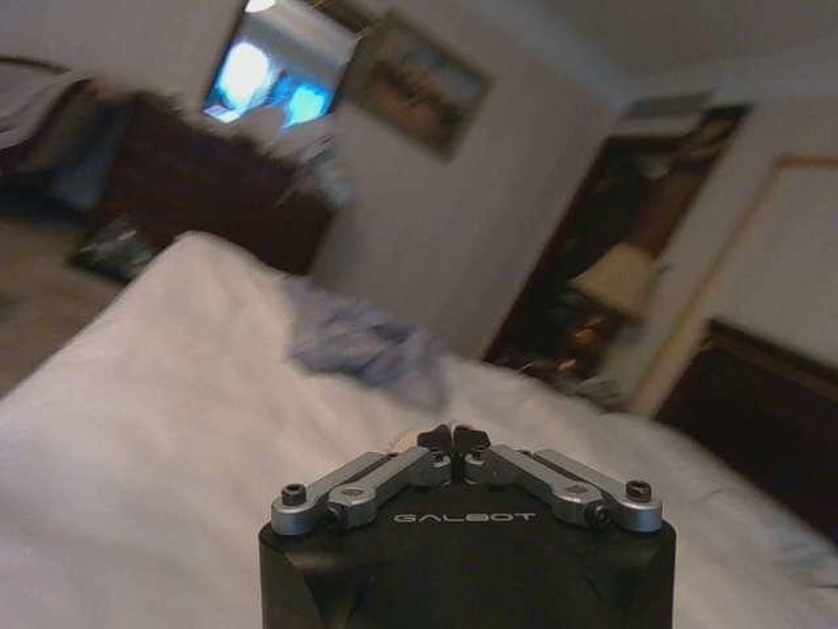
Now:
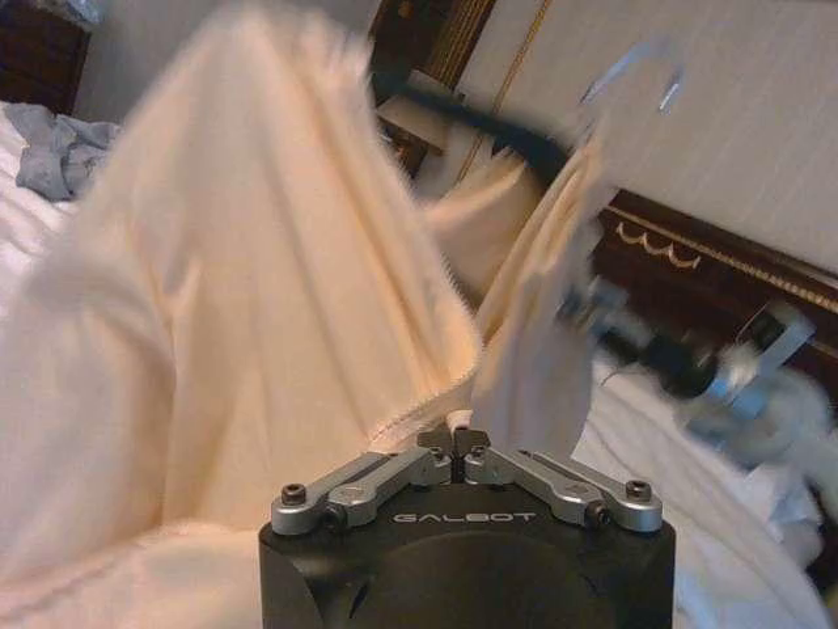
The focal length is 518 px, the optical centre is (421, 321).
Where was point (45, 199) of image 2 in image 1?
[308, 370]
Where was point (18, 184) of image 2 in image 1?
[289, 355]
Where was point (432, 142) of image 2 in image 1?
[630, 311]
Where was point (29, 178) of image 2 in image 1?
[297, 350]
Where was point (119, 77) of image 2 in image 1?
[348, 241]
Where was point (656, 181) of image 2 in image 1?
out of view
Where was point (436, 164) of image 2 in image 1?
[633, 335]
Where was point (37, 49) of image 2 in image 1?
[297, 221]
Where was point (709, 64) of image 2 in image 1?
out of view
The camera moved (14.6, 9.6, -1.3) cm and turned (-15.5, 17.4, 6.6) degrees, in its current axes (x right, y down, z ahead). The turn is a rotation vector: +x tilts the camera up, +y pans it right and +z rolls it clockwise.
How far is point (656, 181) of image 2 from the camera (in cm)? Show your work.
Match in image 1: out of view, so can't triangulate
Depth by eye ≈ 195.8 cm
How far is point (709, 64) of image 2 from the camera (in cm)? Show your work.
Match in image 1: out of view, so can't triangulate
Depth by eye ≈ 187.8 cm
